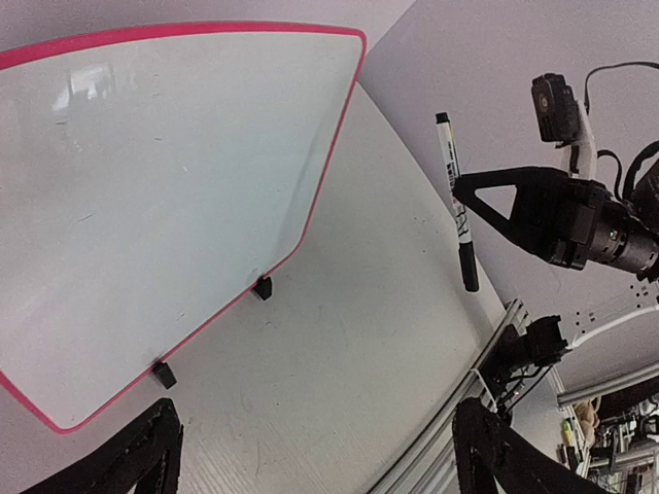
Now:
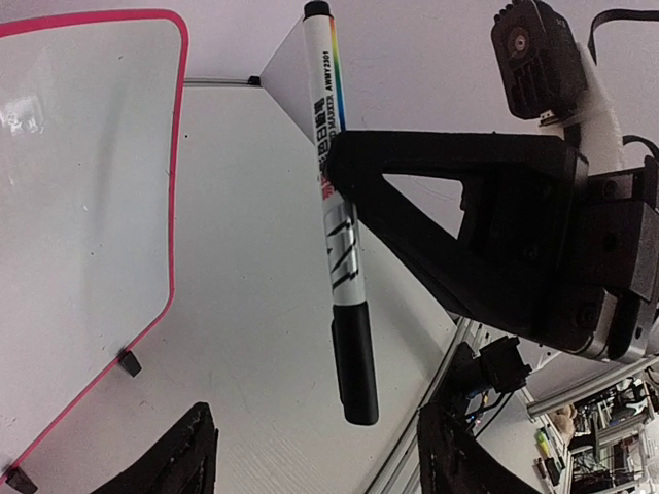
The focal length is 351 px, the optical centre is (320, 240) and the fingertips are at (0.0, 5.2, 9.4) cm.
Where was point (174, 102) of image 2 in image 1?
[347, 96]
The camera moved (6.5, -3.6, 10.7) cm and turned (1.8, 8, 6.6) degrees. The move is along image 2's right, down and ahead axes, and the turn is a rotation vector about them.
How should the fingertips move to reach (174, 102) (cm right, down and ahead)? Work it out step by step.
In image 1: (347, 96)
Lens distortion: too large to triangulate
Depth by eye ~ 21.1 cm
Right of the camera ~ -9.9 cm
Down from the camera ~ -9.4 cm
From the fingertips = (right, down, depth) - fingertips = (-9.9, -9.4, 21.1) - (0.0, 5.2, 9.4) = (-9.9, -14.6, 11.7) cm
Between the fingers? no
